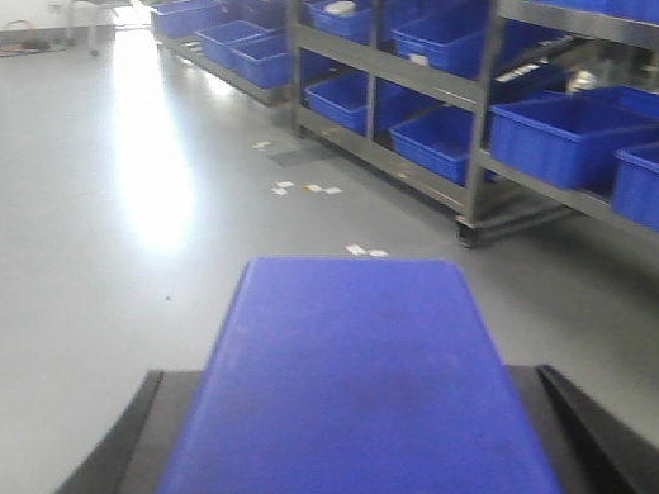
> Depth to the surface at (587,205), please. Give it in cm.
174.8 cm
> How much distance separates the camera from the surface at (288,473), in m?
0.074 m
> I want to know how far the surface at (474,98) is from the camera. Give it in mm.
2127 mm
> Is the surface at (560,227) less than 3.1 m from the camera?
yes
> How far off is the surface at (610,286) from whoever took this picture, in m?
2.021 m
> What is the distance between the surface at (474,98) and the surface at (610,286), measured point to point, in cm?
77.7 cm
